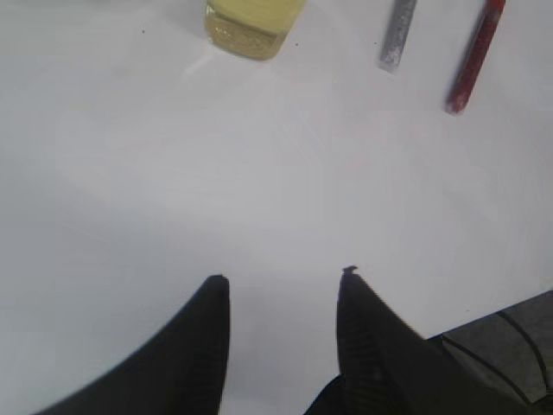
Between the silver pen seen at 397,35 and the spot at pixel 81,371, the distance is 341 mm.
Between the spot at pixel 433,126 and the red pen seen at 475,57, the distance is 69 mm.
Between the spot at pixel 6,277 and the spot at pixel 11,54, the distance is 150 mm.
